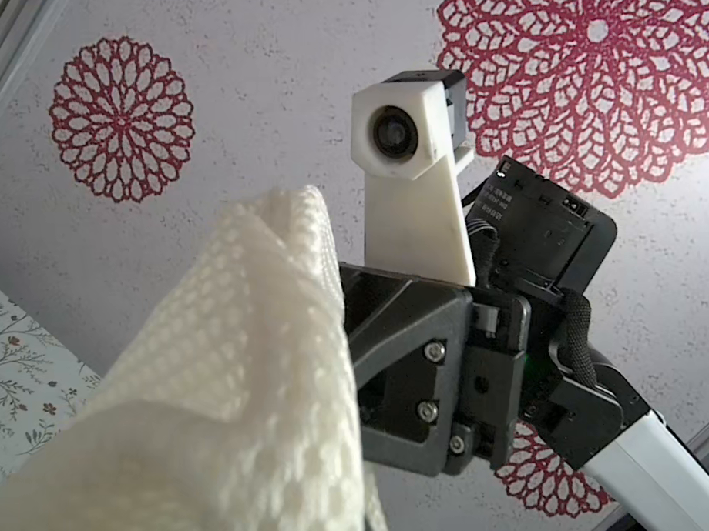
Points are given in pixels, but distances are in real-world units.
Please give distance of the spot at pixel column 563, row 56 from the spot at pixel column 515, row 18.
2.9 in.
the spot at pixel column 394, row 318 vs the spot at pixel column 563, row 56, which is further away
The spot at pixel column 563, row 56.
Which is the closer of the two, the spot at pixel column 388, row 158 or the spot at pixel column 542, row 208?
The spot at pixel column 388, row 158.
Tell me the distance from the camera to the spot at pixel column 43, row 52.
26.3 in.
